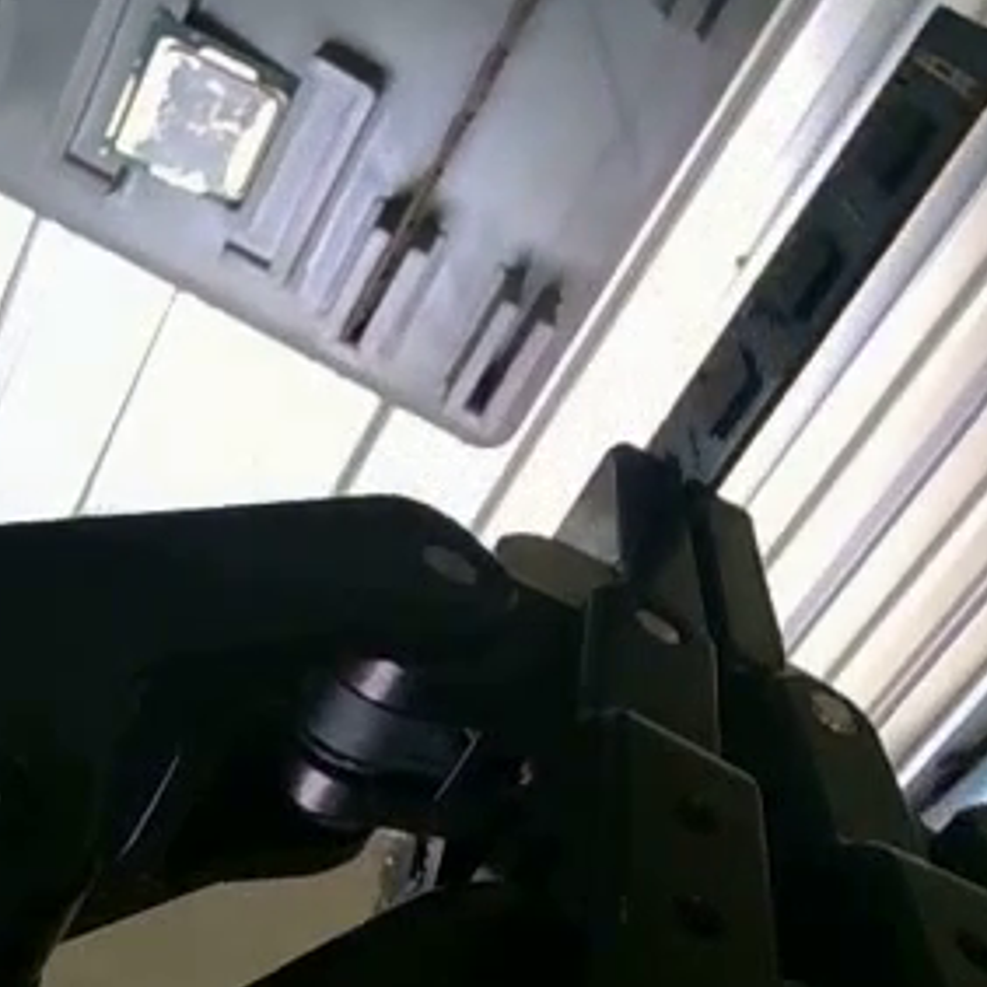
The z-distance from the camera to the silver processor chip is 33.2 cm.
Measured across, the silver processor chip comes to 3.3 cm.
